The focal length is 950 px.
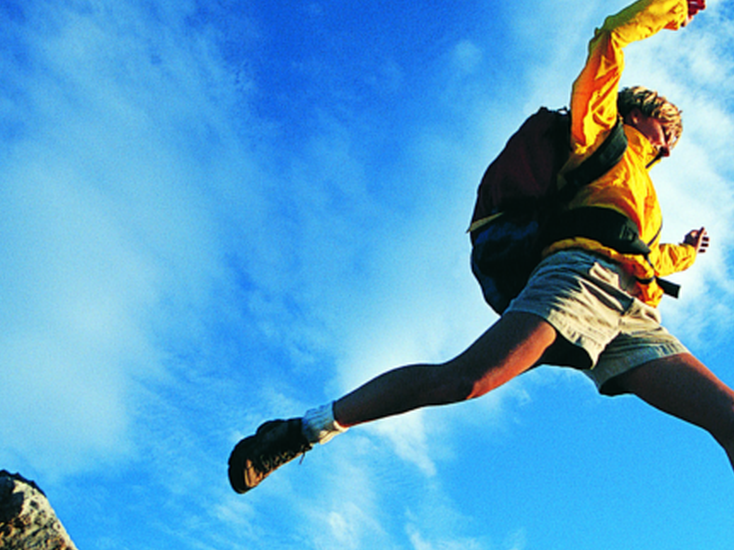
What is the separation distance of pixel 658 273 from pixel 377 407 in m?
2.25

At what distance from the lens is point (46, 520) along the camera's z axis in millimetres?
5206

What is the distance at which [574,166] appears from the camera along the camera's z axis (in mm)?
5942

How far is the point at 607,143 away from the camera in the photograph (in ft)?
19.3

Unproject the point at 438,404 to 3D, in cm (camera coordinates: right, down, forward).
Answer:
(40, 71, 520)

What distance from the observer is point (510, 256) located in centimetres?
598

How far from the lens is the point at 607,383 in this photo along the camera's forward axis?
19.2 feet

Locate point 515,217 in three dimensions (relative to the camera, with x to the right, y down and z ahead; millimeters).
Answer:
(952, -367, 6033)

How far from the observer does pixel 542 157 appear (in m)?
6.02

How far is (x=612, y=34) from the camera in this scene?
567 centimetres

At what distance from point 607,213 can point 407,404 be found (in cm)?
176

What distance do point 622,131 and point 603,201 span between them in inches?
19.2

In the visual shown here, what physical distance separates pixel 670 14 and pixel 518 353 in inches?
90.8

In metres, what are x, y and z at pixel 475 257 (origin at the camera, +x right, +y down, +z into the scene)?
(0.72, -0.11, 6.19)

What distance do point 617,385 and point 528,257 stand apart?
0.98m

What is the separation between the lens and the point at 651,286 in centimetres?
591

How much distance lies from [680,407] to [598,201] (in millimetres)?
1372

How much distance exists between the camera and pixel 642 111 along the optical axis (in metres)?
6.55
